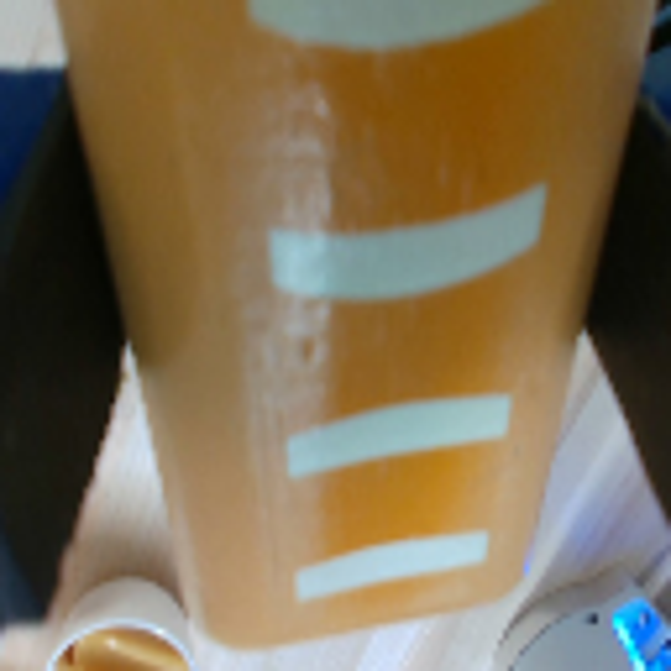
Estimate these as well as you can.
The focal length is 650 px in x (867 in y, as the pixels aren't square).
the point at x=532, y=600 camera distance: 535 millimetres.
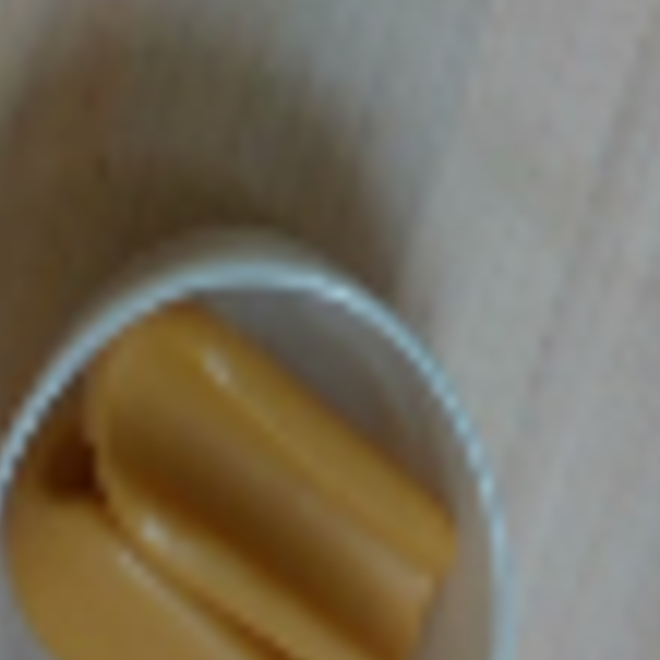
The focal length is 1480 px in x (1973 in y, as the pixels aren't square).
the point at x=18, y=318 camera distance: 315 millimetres.
